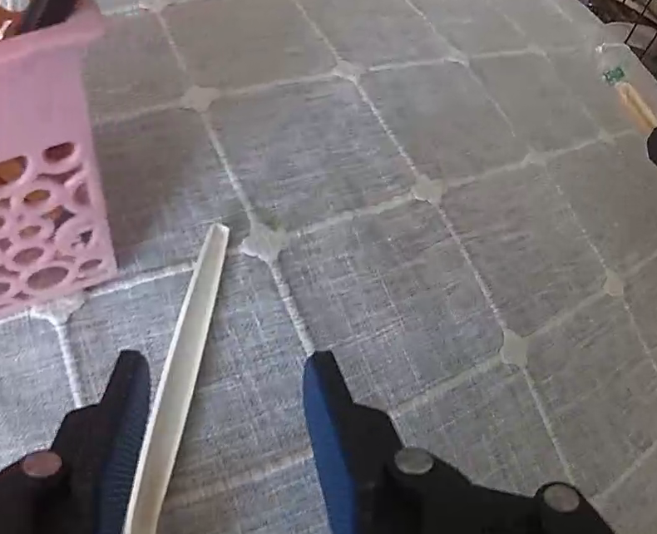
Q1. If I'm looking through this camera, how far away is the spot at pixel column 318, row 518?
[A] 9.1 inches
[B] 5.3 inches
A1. [B]

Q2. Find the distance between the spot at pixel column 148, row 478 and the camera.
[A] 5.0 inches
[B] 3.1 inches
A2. [A]

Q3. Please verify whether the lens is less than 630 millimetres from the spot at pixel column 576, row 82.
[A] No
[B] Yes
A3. [B]

